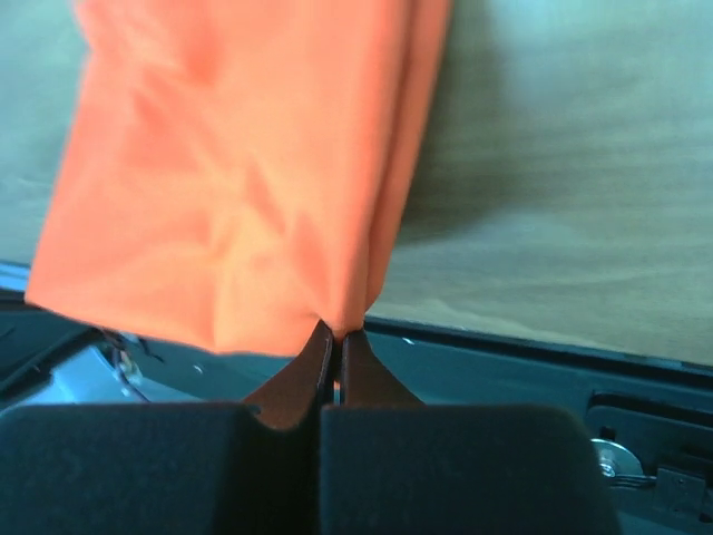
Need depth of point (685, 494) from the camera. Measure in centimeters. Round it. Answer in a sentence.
From where the picture was taken, point (685, 494) is about 20 cm away.
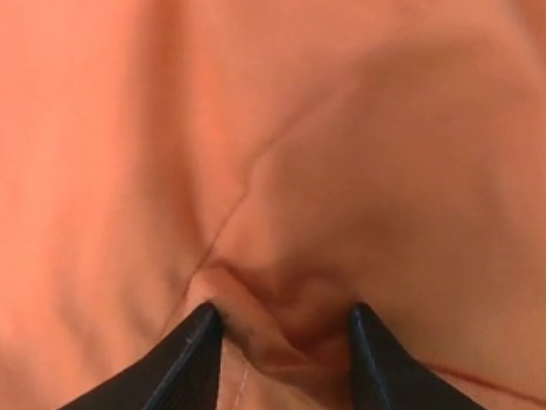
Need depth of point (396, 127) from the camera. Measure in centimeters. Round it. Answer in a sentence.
From where the picture was taken, point (396, 127) is about 13 cm away.
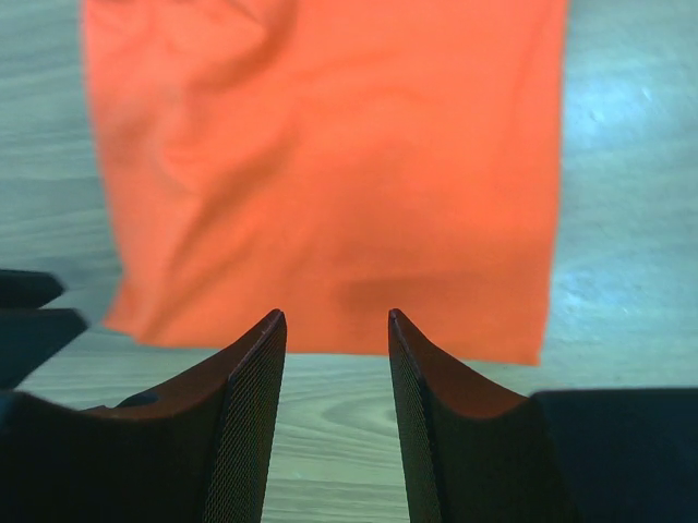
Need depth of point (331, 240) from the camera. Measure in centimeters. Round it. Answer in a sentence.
From where the picture was taken, point (331, 240) is about 19 cm away.
